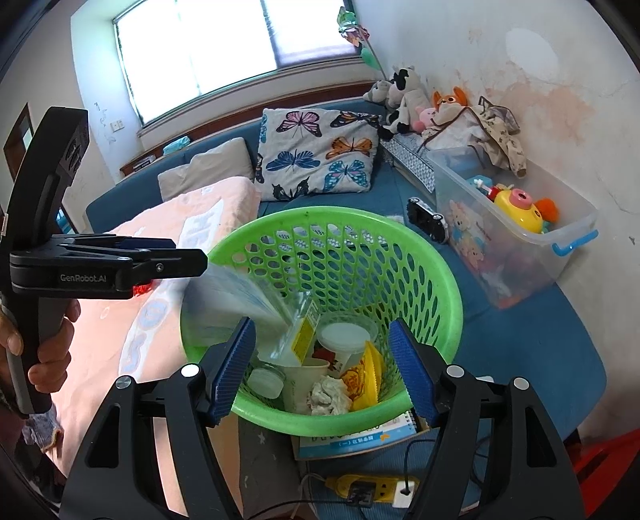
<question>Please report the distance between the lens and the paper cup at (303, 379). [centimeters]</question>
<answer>~28.7 cm</answer>
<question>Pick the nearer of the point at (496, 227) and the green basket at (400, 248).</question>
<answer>the green basket at (400, 248)</answer>
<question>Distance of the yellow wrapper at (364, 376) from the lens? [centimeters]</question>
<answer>~26.2 cm</answer>
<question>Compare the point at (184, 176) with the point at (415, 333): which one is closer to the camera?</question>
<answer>the point at (415, 333)</answer>
